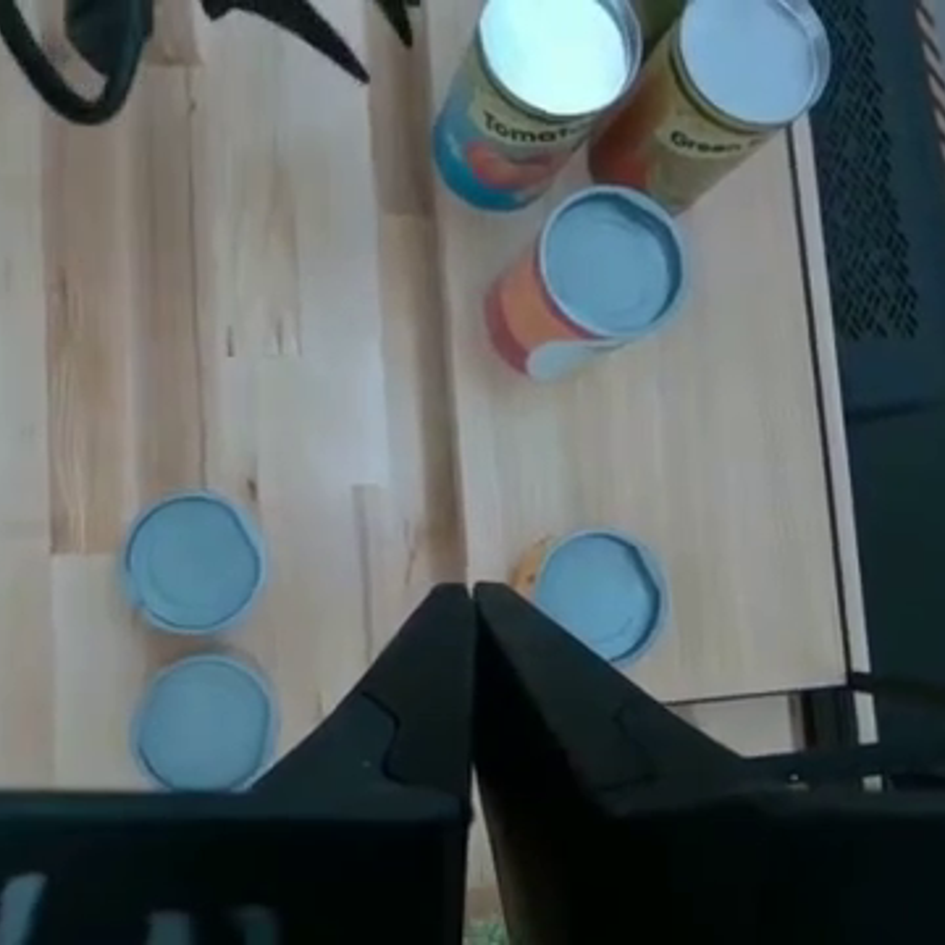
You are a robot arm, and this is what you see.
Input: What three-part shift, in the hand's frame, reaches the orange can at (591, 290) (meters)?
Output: 0.073 meters right; 0.005 meters up; 0.263 meters forward.
